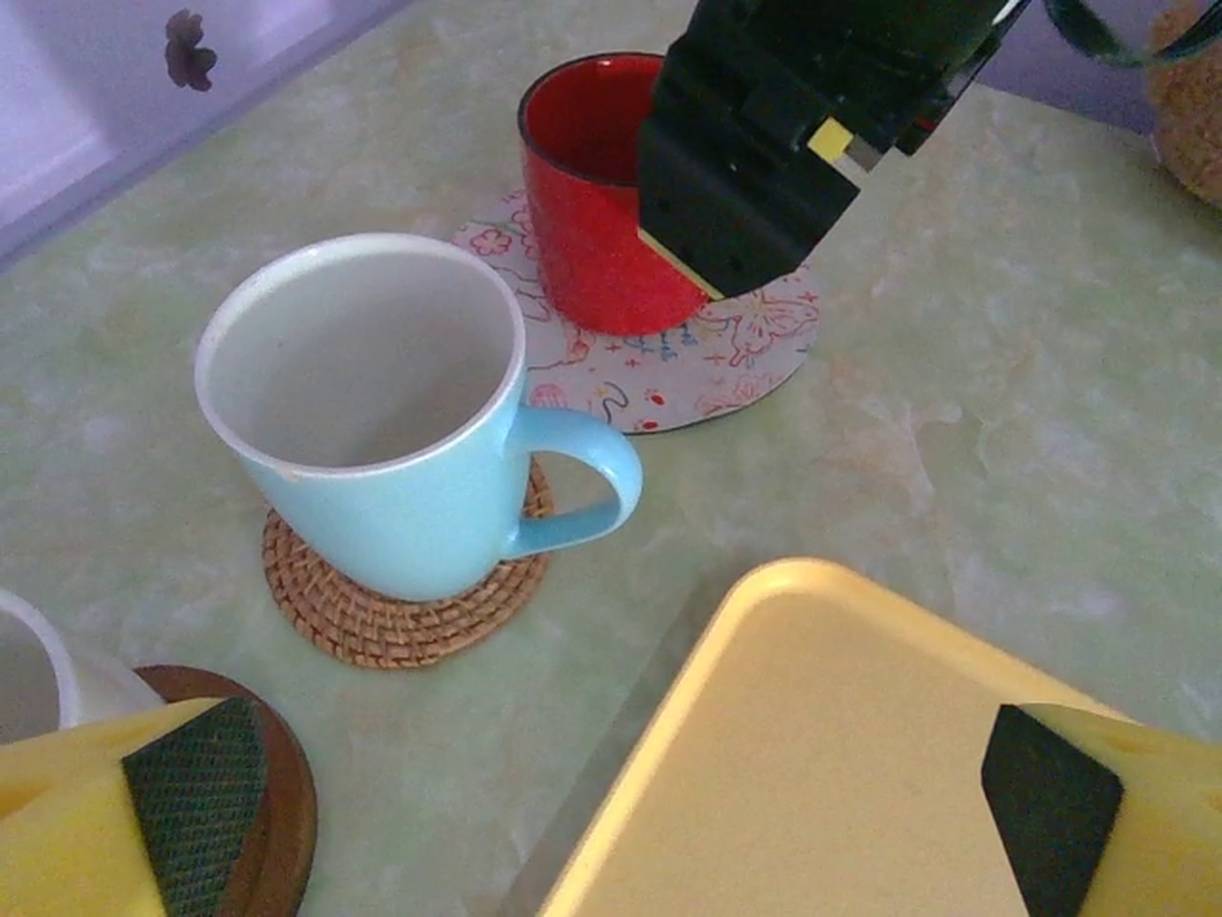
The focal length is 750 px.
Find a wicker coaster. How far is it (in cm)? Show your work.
Location: (411, 612)
Edges: (267, 580), (506, 619)
Span in pixels = √((506 − 267)² + (619 − 580)²) = 242 px
Real span ≈ 8.8 cm
Depth = focal length × real span ÷ span in pixels = 750 × 8.8 ÷ 242 = 27.3 cm
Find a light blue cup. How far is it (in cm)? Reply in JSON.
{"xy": [392, 428], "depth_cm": 25.2}
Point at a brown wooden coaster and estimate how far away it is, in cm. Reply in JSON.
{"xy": [277, 820], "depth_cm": 22.2}
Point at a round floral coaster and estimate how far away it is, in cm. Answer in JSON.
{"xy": [743, 344], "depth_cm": 33.9}
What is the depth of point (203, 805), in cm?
8.6
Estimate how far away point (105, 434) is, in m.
0.306
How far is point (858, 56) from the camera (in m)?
0.181
